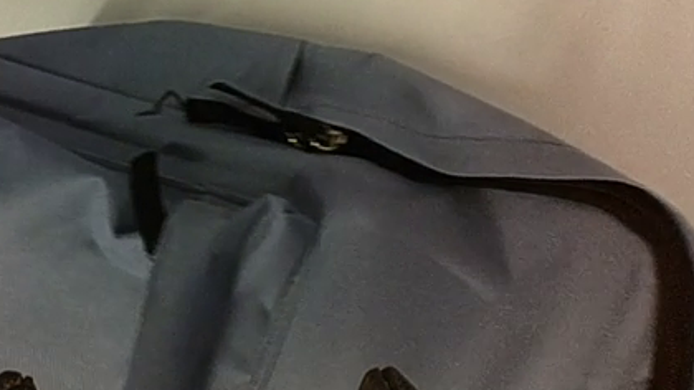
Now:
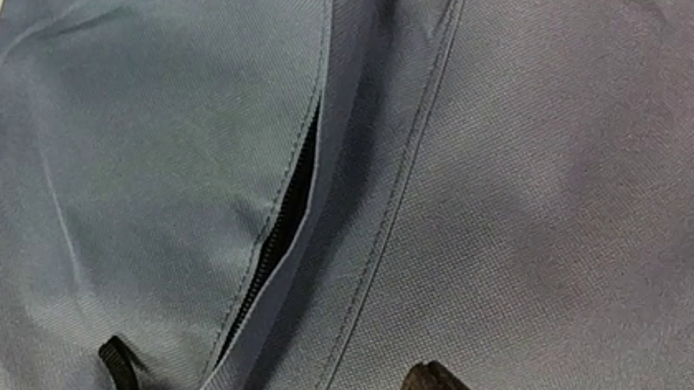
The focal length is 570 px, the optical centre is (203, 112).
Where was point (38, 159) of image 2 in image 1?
out of view
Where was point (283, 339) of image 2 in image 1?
out of view
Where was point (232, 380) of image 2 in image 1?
out of view
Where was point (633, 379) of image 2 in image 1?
out of view
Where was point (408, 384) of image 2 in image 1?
on the gripper
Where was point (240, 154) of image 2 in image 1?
out of view
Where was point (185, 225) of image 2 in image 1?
out of view
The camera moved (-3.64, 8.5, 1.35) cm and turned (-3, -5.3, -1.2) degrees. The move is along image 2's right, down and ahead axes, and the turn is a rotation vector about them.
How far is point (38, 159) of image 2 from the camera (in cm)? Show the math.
In image 1: out of view, so can't triangulate
Depth ≈ 22.5 cm
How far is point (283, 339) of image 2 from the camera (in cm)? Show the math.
In image 1: out of view, so can't triangulate
Depth ≈ 17.1 cm
